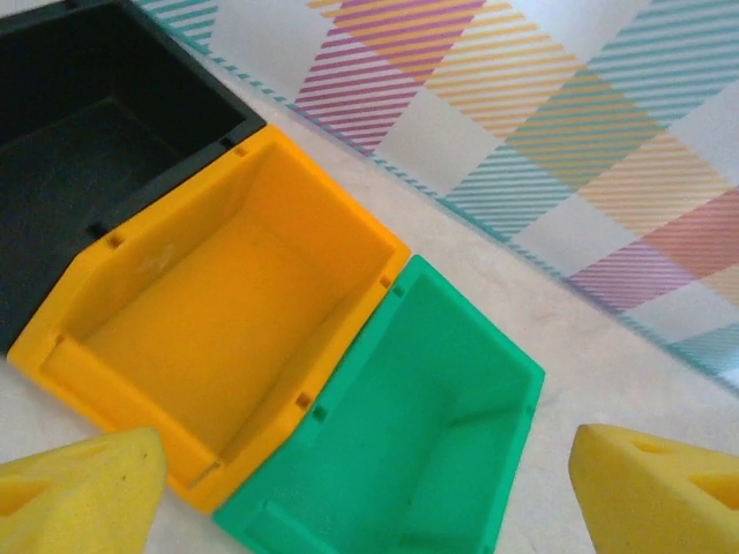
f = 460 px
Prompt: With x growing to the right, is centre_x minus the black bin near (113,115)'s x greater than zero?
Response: Yes

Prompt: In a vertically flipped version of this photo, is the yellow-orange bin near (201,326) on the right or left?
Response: Left

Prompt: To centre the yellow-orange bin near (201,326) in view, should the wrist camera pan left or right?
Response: Left

